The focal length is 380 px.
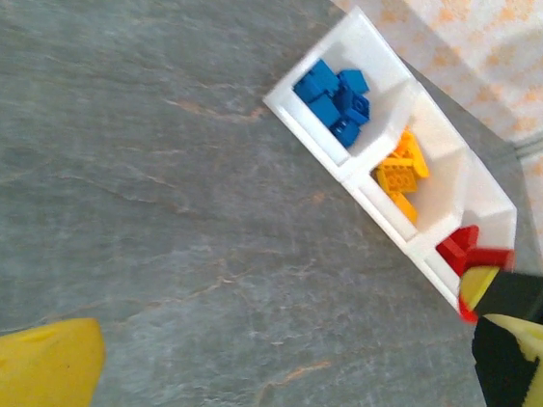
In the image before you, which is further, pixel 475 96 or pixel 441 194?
pixel 475 96

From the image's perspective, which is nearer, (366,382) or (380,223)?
(366,382)

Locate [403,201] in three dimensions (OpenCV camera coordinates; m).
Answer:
(0.159, -0.003, 0.451)

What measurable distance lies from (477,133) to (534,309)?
599 millimetres

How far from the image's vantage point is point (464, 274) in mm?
294

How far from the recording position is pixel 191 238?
317 millimetres

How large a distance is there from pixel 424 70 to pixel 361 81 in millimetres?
305

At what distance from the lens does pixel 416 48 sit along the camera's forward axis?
26.26 inches

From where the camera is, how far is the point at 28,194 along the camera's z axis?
0.850ft

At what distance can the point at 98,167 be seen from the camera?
29.2 cm

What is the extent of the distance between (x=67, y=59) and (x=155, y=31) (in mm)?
93

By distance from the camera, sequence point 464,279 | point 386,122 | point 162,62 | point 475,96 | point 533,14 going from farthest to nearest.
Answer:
point 475,96 → point 533,14 → point 386,122 → point 162,62 → point 464,279

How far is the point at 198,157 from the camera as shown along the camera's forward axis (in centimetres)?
34.5

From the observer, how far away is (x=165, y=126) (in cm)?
33.6

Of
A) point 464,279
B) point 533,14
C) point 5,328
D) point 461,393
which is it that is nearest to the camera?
point 5,328

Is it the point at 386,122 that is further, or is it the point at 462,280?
the point at 386,122

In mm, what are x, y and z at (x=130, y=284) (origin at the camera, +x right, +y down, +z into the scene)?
(-102, 59, 279)

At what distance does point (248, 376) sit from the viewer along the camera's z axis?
1.013 feet

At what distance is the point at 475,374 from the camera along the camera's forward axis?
0.484m

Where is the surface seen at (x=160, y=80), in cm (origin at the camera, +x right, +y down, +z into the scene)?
(-10.2, -11.3, 34.8)

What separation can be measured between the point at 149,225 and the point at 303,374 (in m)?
0.187

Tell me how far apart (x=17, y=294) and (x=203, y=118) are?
207mm

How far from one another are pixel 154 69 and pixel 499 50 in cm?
61.5
